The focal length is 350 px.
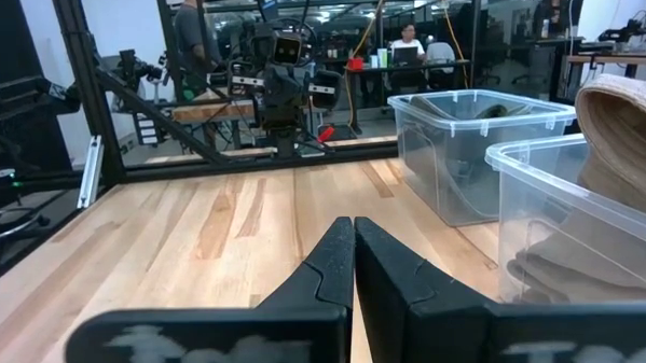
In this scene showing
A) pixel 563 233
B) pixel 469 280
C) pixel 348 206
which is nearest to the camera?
pixel 563 233

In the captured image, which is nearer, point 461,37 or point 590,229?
point 590,229

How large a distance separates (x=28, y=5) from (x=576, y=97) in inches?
164.11

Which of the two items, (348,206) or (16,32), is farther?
(16,32)

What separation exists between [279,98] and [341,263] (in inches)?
20.72

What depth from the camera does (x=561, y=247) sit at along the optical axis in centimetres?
25.3

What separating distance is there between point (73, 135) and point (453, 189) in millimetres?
3854

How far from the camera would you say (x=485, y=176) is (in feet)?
1.475

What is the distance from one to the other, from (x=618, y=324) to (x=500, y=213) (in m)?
0.313

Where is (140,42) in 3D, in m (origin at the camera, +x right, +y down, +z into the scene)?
(-1.871, -1.429, 3.571)

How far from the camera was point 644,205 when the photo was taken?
21.2cm

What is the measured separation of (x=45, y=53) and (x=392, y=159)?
3771mm

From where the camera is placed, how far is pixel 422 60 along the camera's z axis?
4660mm

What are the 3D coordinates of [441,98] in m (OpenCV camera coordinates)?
(0.213, -0.150, 0.626)

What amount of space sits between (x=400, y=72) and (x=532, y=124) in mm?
4705

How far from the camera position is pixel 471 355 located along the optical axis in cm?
4.0

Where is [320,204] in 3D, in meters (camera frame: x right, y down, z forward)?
(-0.003, 0.037, 0.580)

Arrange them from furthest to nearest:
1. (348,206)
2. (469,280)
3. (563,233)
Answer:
(348,206)
(469,280)
(563,233)

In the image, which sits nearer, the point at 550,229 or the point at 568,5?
the point at 550,229

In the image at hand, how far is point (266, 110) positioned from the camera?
71.6 centimetres

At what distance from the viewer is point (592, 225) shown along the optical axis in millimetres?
216

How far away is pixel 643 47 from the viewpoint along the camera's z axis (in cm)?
309.9

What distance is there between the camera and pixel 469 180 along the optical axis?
1.482 ft
